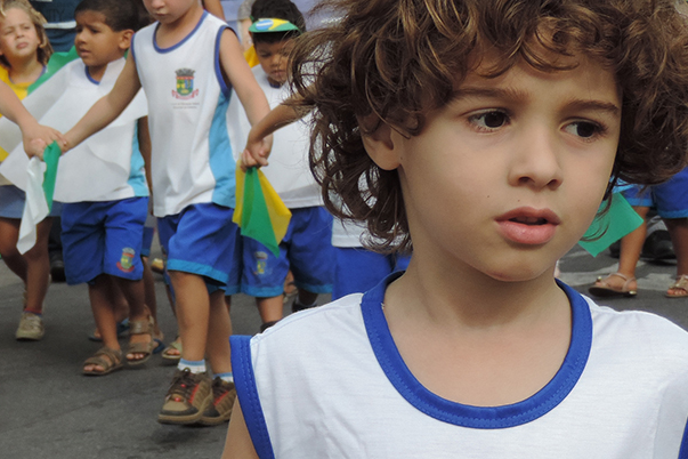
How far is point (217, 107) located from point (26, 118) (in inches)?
30.6

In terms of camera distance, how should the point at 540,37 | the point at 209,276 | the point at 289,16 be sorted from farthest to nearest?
the point at 289,16 > the point at 209,276 > the point at 540,37

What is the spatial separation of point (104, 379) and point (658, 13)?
14.5ft

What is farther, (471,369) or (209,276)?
(209,276)

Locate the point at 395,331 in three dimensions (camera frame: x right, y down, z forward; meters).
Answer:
(0.07, 0.13, 1.54)

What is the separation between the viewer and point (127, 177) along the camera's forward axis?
19.6ft

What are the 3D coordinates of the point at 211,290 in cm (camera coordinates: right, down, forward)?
(-57, 26, 520)

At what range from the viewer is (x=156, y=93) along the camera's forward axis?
5.05 m

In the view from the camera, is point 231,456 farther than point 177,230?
No

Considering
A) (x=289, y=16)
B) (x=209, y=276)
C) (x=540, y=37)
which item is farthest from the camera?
(x=289, y=16)

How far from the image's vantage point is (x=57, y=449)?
4.59m

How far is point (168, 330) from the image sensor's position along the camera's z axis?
6581 millimetres

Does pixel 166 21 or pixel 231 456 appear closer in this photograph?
pixel 231 456

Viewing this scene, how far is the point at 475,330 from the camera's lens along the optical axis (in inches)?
59.7

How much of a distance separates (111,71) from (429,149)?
15.9 feet

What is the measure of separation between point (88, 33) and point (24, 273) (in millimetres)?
1529

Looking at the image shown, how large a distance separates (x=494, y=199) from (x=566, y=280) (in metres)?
6.20

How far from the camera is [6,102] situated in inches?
197

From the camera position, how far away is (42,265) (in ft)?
20.8

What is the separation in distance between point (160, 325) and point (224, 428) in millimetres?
1903

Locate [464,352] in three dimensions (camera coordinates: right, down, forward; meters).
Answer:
(0.15, 0.15, 1.50)

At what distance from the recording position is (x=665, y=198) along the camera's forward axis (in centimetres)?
678

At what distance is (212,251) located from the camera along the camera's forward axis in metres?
4.96
